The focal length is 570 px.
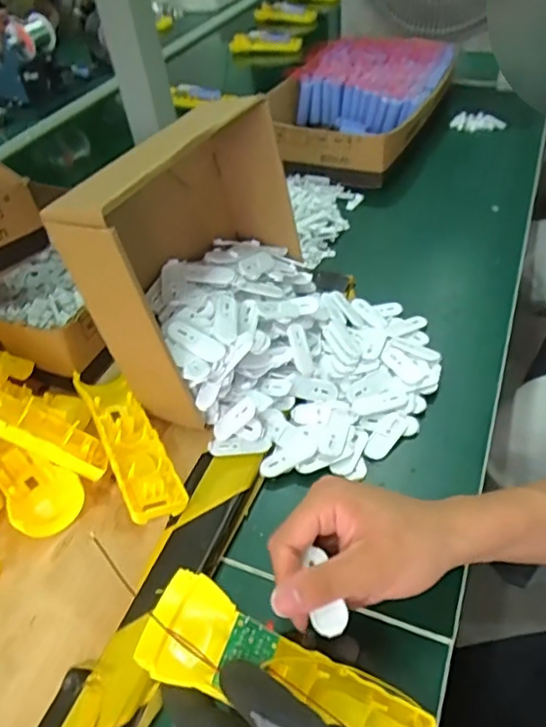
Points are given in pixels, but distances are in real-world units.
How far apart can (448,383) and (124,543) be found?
0.30 meters

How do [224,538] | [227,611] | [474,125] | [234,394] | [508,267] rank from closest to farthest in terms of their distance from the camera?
[227,611] < [224,538] < [234,394] < [508,267] < [474,125]

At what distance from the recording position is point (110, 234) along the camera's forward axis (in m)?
0.34

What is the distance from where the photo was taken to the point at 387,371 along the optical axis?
0.51 m

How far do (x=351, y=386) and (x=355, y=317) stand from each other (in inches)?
3.77

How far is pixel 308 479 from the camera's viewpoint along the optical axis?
0.44m

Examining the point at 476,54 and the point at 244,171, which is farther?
the point at 476,54

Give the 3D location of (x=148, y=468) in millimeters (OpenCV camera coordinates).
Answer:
(-97, 82, 441)

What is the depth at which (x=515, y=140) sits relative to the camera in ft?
2.81

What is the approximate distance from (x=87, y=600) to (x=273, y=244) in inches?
13.62

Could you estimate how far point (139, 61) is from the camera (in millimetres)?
583

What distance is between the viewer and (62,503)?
1.384ft

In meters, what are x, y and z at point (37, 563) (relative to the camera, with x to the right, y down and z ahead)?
(-0.167, 0.142, 0.401)

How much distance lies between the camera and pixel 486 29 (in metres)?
1.02

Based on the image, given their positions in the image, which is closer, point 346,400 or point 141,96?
point 346,400

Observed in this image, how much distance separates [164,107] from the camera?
62.2 centimetres

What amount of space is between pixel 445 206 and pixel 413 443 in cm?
39.4

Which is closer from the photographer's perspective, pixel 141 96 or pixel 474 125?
pixel 141 96

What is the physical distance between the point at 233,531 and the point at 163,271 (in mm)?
216

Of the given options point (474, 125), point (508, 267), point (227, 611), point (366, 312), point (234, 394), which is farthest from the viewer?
point (474, 125)

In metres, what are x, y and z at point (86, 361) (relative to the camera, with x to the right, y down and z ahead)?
(-0.161, -0.002, 0.488)

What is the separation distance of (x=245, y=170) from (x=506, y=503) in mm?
349

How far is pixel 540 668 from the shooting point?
454 millimetres
